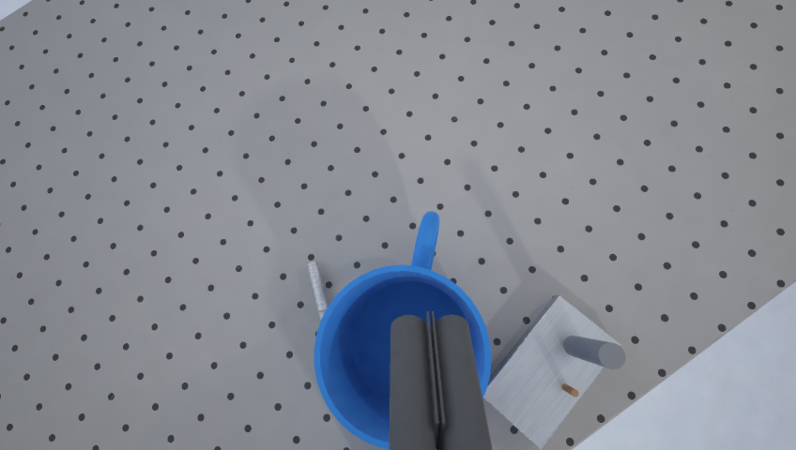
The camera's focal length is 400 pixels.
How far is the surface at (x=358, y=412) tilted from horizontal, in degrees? 90
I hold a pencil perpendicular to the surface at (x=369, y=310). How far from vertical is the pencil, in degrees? 0
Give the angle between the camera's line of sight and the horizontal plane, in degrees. 77
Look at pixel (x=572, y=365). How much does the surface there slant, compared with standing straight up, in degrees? 90
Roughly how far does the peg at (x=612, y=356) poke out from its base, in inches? 2
